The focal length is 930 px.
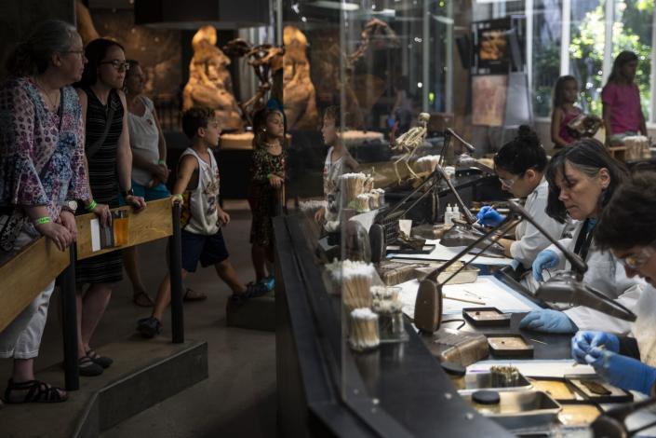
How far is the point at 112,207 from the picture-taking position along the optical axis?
4438mm

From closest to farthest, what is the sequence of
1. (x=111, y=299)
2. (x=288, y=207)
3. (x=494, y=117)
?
(x=288, y=207)
(x=111, y=299)
(x=494, y=117)

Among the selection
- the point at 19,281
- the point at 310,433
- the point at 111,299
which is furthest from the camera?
the point at 111,299

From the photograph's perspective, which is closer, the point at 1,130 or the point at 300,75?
the point at 1,130

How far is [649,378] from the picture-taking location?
7.73 ft

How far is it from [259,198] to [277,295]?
83.9 inches

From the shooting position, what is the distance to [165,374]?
445 centimetres

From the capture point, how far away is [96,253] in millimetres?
4051

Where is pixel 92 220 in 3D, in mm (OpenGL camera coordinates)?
(-1019, -6, -4023)

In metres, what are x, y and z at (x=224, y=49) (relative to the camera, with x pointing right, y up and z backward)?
(-1.30, 2.12, -11.69)

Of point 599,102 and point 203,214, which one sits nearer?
point 203,214

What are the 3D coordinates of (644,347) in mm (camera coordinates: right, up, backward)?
(917, -371, -2695)

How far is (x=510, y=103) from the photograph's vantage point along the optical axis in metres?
11.2

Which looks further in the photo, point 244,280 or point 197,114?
point 244,280

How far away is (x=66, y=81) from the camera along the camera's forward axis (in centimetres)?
370

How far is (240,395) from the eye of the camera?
4.68 meters

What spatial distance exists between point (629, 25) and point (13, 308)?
33.2 feet

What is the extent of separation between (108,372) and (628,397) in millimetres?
2512

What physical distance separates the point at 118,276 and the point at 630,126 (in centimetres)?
740

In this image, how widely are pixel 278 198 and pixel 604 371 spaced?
360 cm

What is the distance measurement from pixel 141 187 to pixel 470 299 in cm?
301

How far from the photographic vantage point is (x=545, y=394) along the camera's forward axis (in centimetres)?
229

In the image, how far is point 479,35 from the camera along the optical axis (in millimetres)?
11156
